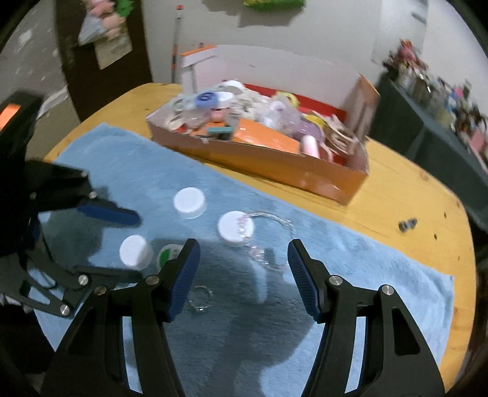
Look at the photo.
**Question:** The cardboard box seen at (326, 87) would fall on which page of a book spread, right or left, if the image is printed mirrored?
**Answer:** left

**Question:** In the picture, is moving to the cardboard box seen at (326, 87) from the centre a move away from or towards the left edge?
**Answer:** away from

